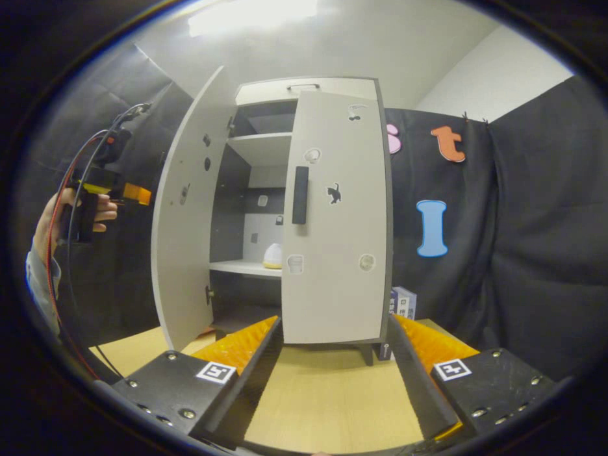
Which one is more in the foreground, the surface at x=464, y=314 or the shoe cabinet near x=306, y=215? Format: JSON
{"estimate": "shoe cabinet near x=306, y=215"}
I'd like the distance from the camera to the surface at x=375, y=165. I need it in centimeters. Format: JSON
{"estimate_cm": 43.9}
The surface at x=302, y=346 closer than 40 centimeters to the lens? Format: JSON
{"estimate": false}
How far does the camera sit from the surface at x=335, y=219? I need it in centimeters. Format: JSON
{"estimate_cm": 43.2}
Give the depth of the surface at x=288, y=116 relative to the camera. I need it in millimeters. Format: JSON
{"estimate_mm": 701}
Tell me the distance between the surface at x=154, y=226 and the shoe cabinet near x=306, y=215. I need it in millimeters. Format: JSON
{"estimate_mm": 318}
